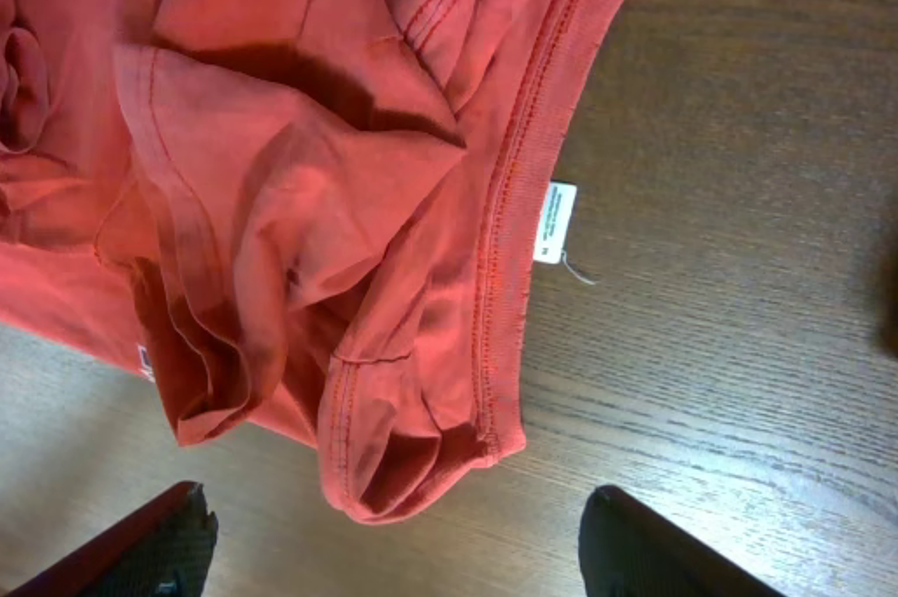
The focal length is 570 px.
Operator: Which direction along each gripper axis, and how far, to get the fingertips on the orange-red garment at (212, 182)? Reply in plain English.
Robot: It needs 3.0 inches to the left, 0.8 inches up and 6.2 inches forward.
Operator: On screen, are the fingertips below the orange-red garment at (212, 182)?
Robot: Yes.
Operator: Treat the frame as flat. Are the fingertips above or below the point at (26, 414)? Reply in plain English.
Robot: The fingertips appear below the point at (26, 414) in the frame.
